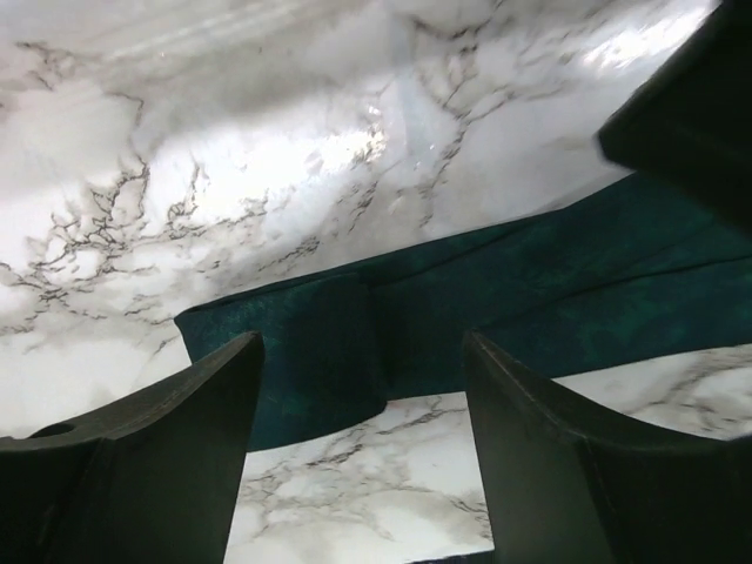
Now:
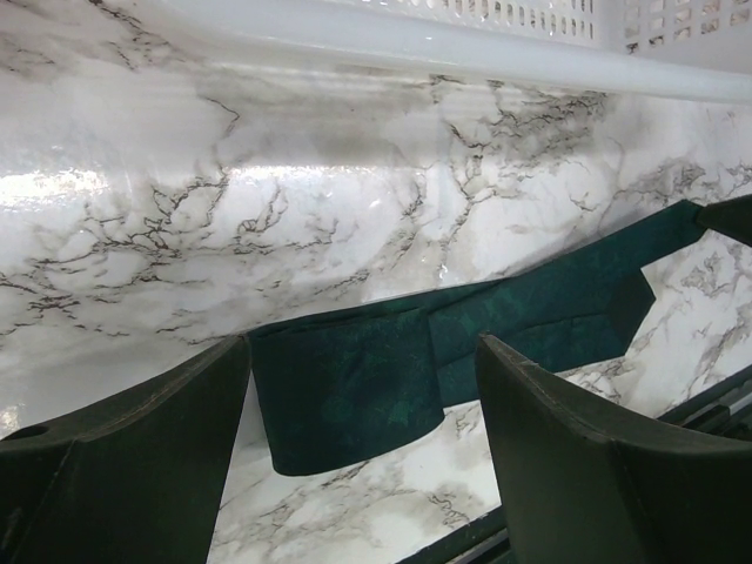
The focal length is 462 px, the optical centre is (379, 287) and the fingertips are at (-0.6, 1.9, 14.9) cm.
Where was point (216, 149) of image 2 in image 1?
[132, 141]
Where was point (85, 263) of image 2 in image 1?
[63, 262]
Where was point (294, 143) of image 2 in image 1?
[203, 113]
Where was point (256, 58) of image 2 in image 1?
[145, 31]
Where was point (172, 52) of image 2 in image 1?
[74, 60]
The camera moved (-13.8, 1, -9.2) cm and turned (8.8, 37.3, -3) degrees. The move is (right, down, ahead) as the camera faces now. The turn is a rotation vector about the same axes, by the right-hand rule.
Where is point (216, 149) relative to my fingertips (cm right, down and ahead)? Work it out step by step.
Same point in image 1: (132, 141)
Lens distortion: small
Corrected for the turn = (132, 141) rotated by (-8.8, -37.3, 3) degrees = (-548, 73)
Shift in x = -548 - 216 = -764 px
Pixels from centre = -548 - 379 = -927 px
Depth = (focal length * move right - pixels from centre * move ahead) / shift = (462 * (-13.8) - (-927) * (-9.2)) / (-764) = (-6375.6 - 8528.4) / (-764) = -14904 / (-764) = 19.5 cm
Right of the camera = (x - centre x) * depth / focal length = (216 - 379) * 19.5 / 462 = -6.9 cm
Down from the camera = (y - centre y) * depth / focal length = (149 - 287) * 19.5 / 462 = -5.8 cm
Offset = (right, down, depth) - fingertips = (-6.9, -5.8, 19.5) - (-0.6, 1.9, 14.9) = (-6.3, -7.7, 4.6) cm
Would the fingertips close on that exact spot? no
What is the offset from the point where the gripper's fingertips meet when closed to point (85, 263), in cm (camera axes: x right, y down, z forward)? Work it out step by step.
Same point in image 1: (63, 262)
Lens distortion: small
Corrected for the turn = (63, 262) rotated by (-8.8, -37.3, 3) degrees = (-1008, 295)
Shift in x = -1008 - 85 = -1093 px
Pixels from centre = -1008 - 379 = -1387 px
Depth = (focal length * move right - pixels from centre * move ahead) / shift = (462 * (-13.8) - (-1387) * (-9.2)) / (-1093) = (-6375.6 - 12760.4) / (-1093) = -19136 / (-1093) = 17.5 cm
Right of the camera = (x - centre x) * depth / focal length = (85 - 379) * 17.5 / 462 = -11.1 cm
Down from the camera = (y - centre y) * depth / focal length = (263 - 287) * 17.5 / 462 = -0.9 cm
Offset = (right, down, depth) - fingertips = (-11.1, -0.9, 17.5) - (-0.6, 1.9, 14.9) = (-10.5, -2.8, 2.6) cm
Would the fingertips close on that exact spot? no
